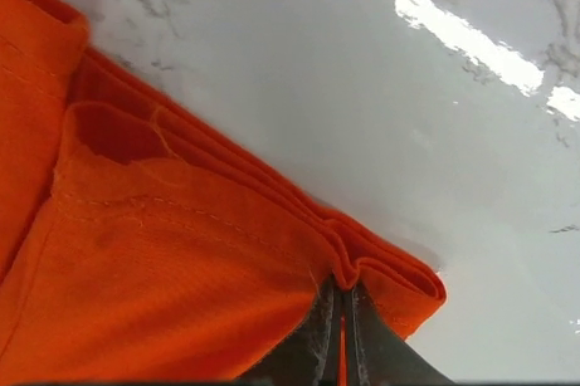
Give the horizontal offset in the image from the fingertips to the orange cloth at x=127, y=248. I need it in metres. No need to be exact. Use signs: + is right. -0.06
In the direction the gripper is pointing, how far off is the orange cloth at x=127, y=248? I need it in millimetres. 7
